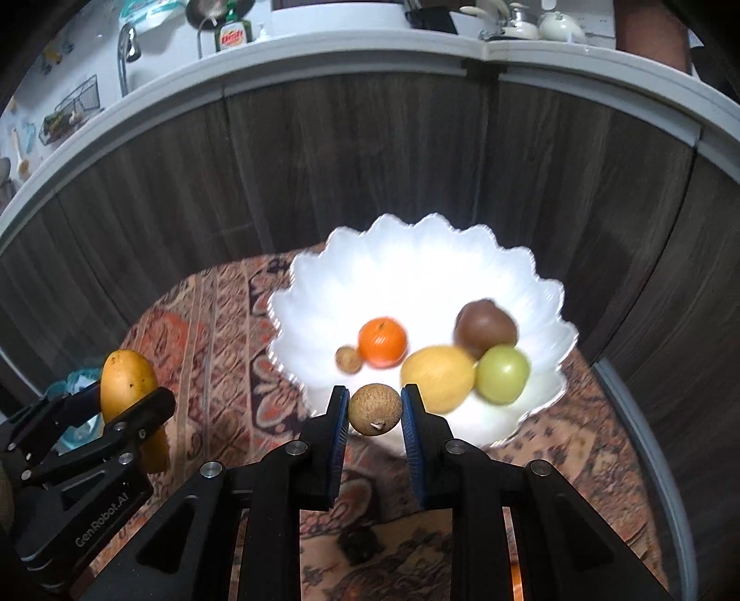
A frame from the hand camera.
(1) To touch the small round brown fruit at <376, 407>, would the camera have to travel farther than the yellow lemon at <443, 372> is from it?
Solution: no
(2) Viewing this image upside down (turned, not mirrored), which side of the green fruit at <502, 372> is the small round brown fruit at <376, 407> on, left or right?
Solution: right
(3) Would the lens need a shorter focus distance for the yellow lemon than for the small round brown fruit at <376, 407>?
Solution: no
(4) If the robot grabbed the green fruit at <502, 372> when it meant to grab the orange at <381, 339>, did it err to the left or right?
Solution: right
